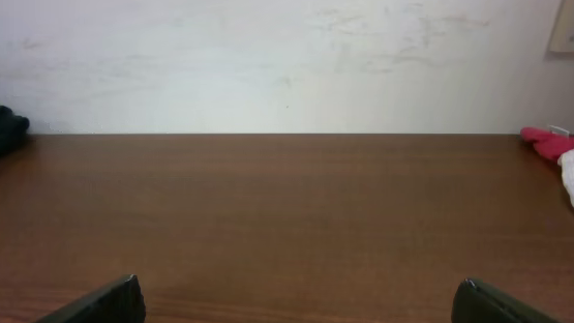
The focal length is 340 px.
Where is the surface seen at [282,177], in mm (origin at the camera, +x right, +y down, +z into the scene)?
(-6, 24, 492)

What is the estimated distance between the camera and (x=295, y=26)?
0.546 metres

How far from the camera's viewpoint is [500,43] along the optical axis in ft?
1.696

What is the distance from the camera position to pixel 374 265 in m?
0.327

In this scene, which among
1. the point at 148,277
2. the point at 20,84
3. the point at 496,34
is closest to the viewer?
the point at 148,277

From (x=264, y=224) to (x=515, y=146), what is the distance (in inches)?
17.35

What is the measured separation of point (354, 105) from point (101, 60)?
458 mm

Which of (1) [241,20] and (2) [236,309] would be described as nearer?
(2) [236,309]

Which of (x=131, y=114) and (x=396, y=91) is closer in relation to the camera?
(x=396, y=91)

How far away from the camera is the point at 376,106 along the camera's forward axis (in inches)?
23.23

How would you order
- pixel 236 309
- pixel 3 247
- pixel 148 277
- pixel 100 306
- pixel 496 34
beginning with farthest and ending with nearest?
pixel 496 34, pixel 3 247, pixel 148 277, pixel 236 309, pixel 100 306

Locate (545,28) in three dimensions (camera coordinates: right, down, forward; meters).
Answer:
(0.394, -0.202, 0.498)

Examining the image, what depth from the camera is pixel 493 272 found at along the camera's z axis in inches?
12.19

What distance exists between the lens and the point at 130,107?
0.648m

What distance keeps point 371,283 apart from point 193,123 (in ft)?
1.524

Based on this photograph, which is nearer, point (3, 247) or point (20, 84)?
point (3, 247)

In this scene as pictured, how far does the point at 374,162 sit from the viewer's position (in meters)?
0.519

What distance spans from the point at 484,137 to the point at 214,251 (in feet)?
1.632

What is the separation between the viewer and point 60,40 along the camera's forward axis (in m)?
0.604

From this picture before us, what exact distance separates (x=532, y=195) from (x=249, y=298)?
376 mm

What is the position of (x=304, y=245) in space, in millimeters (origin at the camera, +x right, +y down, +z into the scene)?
(19, 91, 360)

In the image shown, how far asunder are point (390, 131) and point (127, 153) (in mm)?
470

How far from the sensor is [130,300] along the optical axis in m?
0.089
